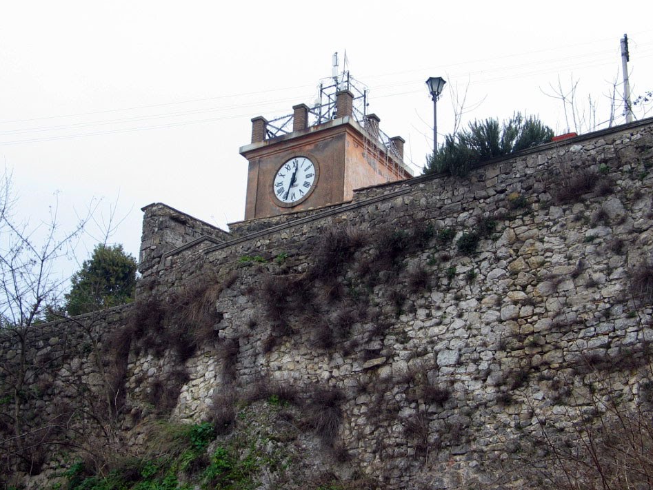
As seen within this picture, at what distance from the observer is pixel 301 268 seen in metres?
12.2

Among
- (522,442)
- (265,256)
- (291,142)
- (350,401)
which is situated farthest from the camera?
(291,142)

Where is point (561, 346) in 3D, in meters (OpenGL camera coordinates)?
(2.73, -1.19, -9.30)

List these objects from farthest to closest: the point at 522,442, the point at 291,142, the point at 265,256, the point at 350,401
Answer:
the point at 291,142 > the point at 265,256 > the point at 350,401 > the point at 522,442

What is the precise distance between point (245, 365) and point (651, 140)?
21.3ft

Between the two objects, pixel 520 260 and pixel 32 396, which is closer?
pixel 520 260

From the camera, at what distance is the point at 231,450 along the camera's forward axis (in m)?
11.0

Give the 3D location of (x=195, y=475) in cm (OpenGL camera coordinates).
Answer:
(-180, -316, -1098)

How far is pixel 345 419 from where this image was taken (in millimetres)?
10568

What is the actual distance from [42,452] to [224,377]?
13.0ft

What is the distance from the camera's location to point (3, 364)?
15.4 m

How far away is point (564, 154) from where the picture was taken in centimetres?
1034

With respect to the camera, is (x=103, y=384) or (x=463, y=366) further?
(x=103, y=384)

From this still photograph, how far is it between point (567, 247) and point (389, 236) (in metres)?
2.53

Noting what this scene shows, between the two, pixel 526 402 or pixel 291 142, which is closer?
pixel 526 402

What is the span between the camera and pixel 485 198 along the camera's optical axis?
35.3ft

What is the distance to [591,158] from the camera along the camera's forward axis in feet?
33.2

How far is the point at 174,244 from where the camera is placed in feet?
50.0

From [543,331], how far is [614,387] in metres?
1.10

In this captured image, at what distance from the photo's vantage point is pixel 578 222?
9.86m

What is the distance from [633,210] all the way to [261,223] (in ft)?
31.6

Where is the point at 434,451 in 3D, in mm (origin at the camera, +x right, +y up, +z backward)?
(1300, -2485, -9619)

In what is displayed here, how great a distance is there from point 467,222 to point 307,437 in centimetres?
358
